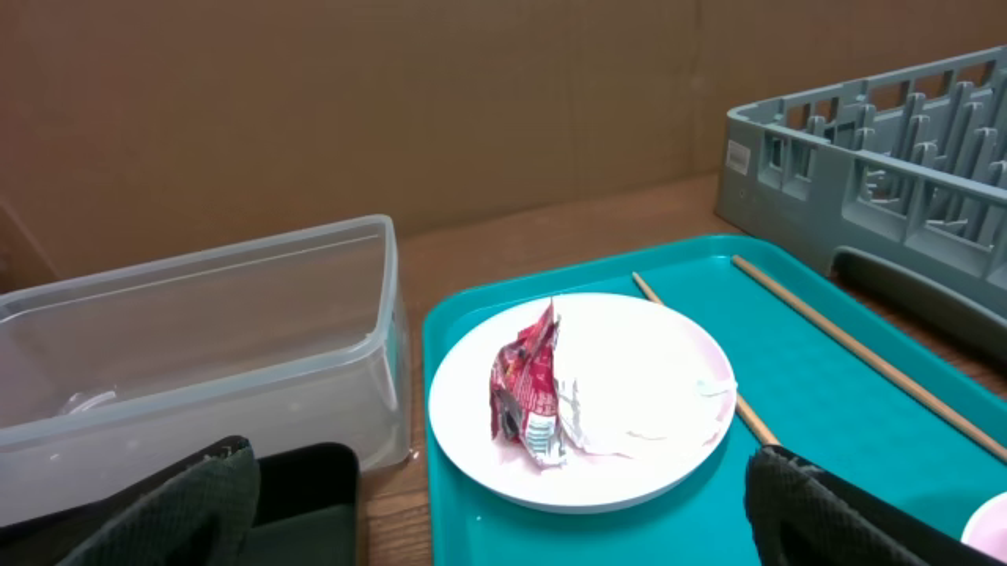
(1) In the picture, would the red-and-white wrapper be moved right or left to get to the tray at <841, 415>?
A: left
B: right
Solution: B
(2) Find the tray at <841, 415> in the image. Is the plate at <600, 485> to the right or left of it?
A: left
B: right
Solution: A
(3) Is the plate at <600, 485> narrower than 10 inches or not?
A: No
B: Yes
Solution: B
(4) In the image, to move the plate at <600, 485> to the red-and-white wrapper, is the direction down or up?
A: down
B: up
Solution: B
